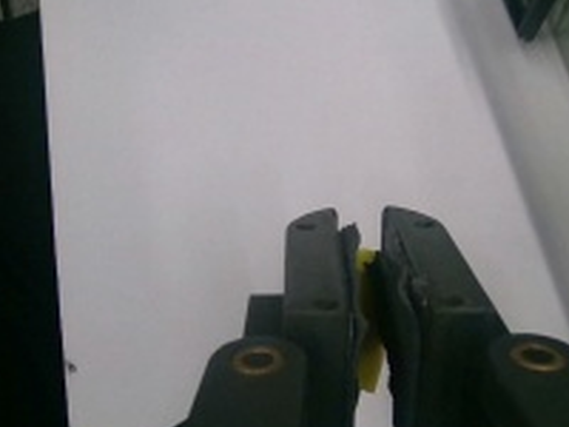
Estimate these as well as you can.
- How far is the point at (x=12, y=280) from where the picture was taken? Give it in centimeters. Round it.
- 26 centimeters
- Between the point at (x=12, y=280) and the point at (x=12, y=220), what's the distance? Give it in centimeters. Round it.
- 3 centimeters
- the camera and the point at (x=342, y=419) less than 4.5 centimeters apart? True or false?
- False
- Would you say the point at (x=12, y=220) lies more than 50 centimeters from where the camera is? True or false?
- False
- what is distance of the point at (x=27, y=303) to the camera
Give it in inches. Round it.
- 10 inches
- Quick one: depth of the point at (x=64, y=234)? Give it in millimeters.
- 161 millimeters
